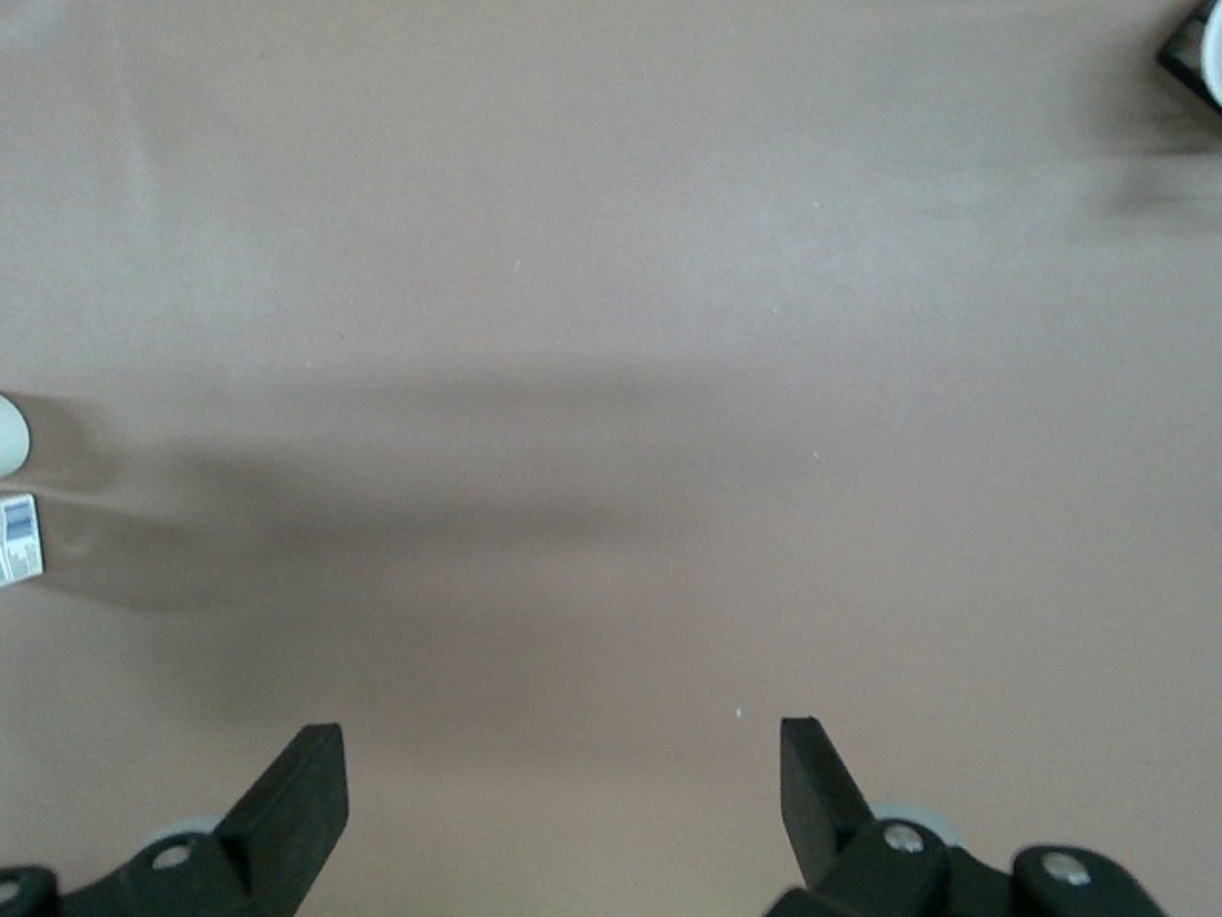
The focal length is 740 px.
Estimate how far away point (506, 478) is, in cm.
58.8
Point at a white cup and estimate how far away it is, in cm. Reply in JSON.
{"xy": [14, 434], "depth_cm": 60.7}
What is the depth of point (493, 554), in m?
0.603
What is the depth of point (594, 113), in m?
0.524
